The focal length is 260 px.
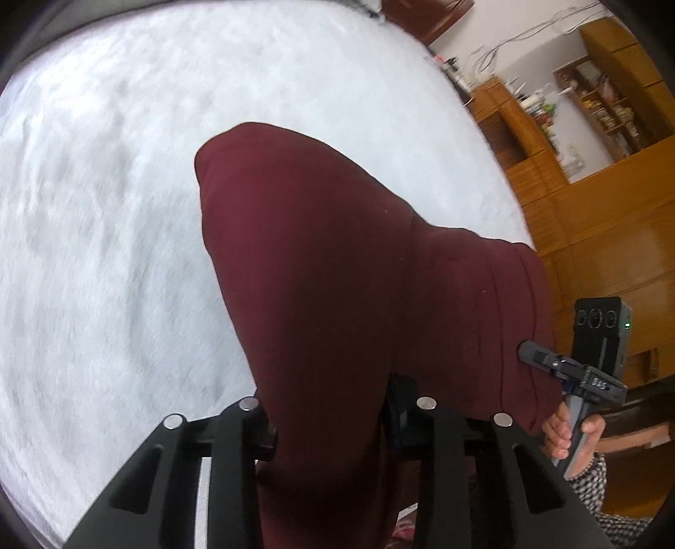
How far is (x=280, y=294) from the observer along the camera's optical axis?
0.093m

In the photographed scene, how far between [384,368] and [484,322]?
96 mm

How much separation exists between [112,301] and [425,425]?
0.189 m

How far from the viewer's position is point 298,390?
3.25 inches

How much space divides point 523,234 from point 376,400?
0.814 m

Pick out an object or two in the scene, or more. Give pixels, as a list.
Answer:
- checked sleeve (591, 473)
- maroon pants (338, 262)
- white bed (106, 211)

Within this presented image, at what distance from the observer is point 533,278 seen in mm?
194

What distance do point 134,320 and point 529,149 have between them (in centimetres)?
211.0

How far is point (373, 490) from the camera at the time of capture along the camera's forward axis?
0.261 feet

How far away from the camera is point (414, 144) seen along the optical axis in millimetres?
415

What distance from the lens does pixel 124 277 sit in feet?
0.443

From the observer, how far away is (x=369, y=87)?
0.419 m

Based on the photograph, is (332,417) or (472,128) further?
(472,128)

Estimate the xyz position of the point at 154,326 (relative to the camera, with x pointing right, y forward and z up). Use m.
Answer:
(-0.118, 0.140, -0.026)

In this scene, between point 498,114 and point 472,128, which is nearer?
point 472,128

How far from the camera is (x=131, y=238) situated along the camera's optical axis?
14.5 centimetres

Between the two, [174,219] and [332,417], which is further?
[174,219]

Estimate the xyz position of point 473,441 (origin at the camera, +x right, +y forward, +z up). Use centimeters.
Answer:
(4.3, 6.2, -4.8)
